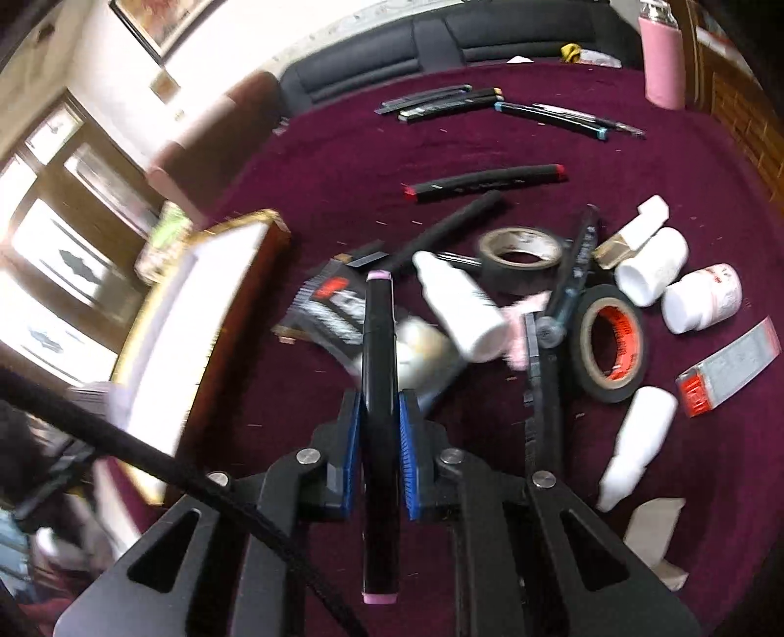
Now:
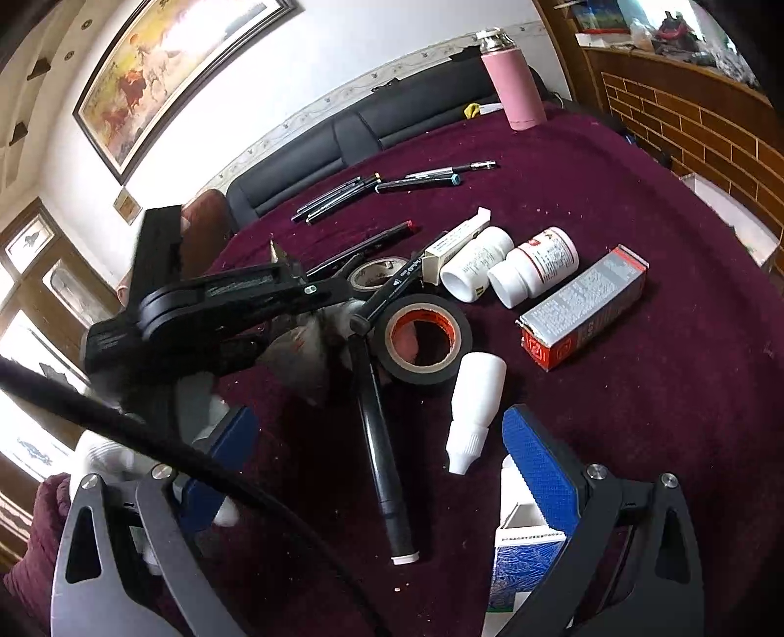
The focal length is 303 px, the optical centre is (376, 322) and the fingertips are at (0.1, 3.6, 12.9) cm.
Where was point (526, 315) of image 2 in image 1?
[704, 364]
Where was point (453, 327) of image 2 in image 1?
[636, 342]
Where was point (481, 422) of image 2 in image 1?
[642, 463]
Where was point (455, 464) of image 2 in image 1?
[604, 499]
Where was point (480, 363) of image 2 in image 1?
[658, 403]
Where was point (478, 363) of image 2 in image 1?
[656, 403]
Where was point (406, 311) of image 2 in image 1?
[601, 306]
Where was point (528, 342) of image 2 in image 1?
[688, 385]
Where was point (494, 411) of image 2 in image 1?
[654, 453]
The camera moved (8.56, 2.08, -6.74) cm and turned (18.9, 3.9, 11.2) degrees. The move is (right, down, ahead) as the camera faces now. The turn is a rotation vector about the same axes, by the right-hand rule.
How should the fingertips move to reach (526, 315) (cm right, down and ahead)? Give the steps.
Same point in image 1: (704, 364)
Lens distortion: too large to triangulate
Estimated depth ≈ 15.7 cm
Right of the camera ≈ 8.5 cm
Down from the camera ≈ -0.4 cm
Offset = (right, down, depth) - fingertips = (8.5, -0.4, 15.7) - (0.1, 3.6, 12.9) = (8.4, -4.0, 2.8) cm
Between the fingers? no
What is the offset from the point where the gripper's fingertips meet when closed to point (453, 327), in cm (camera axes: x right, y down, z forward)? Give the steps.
Same point in image 1: (636, 342)
Lens distortion: too large to triangulate
Estimated depth ≈ 18.9 cm
Right of the camera = (x - centre x) × depth / focal length = (453 - 376) × 18.9 / 303 = 4.8 cm
Down from the camera = (y - centre y) × depth / focal length = (327 - 322) × 18.9 / 303 = 0.3 cm
Offset = (right, down, depth) - fingertips = (4.8, 0.3, 18.9) - (0.1, 3.6, 12.9) = (4.7, -3.3, 6.0) cm
Between the fingers? no
